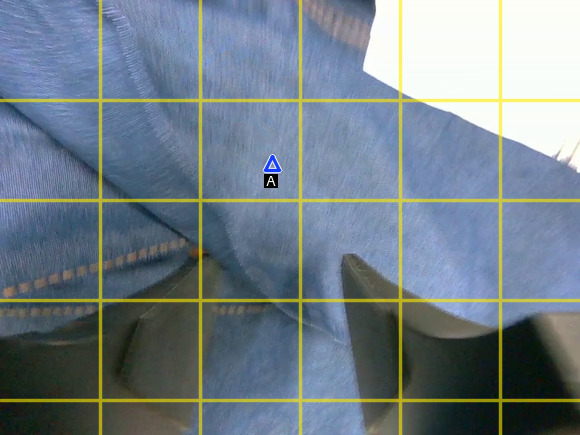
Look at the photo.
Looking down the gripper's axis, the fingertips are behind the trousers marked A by 1.3 inches.
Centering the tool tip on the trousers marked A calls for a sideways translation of 0.1 inches to the left.
